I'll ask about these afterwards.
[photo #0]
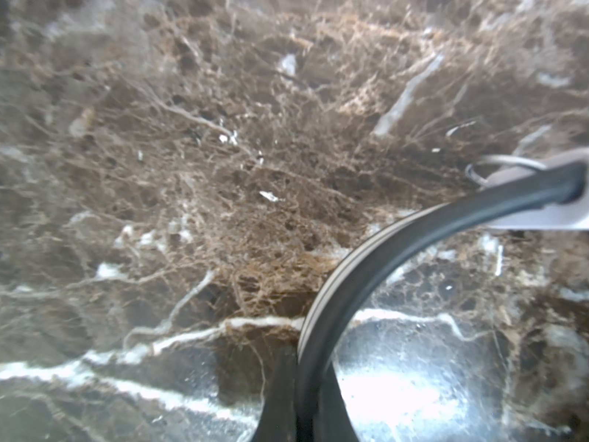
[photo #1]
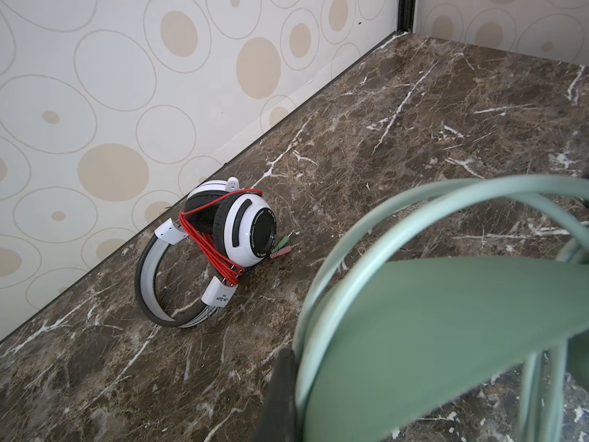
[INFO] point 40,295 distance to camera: 19 inches
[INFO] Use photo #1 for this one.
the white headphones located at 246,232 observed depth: 12 inches
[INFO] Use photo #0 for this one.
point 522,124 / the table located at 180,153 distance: 6 inches
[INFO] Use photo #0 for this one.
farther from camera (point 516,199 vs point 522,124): point 522,124
